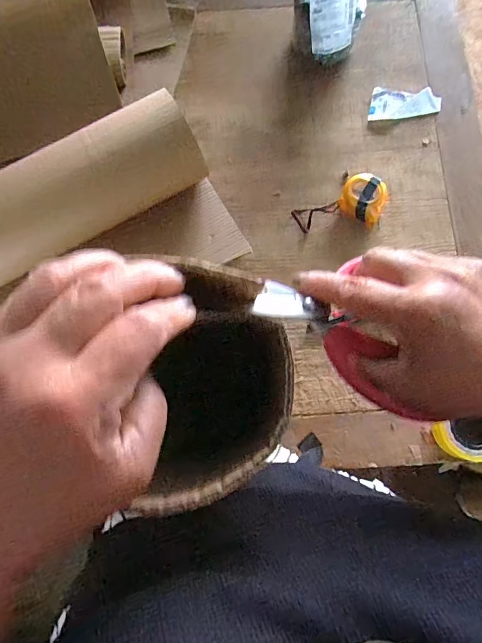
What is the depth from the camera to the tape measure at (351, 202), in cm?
73.2
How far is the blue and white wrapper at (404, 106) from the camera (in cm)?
79.8
